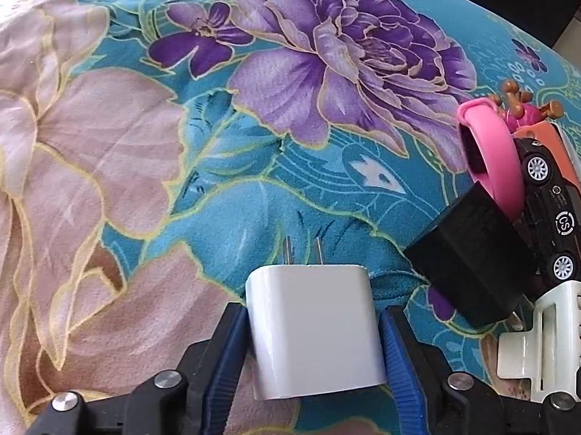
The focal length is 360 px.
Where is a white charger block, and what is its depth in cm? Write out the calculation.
Position in the image: (311, 316)
Endpoints: (251, 334), (376, 322)
Apparent size = √((376 − 251)² + (334 − 322)²) = 126 px
Actual size ≈ 3.9 cm
Depth = focal length × actual size ÷ apparent size = 360 × 3.9 ÷ 126 = 11.1 cm
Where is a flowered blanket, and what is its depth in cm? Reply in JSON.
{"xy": [60, 214], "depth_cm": 12.8}
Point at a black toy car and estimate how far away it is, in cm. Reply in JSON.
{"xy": [553, 224], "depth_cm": 12.2}
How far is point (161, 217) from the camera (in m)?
0.14
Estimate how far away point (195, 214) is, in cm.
14.1
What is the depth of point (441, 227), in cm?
13.1
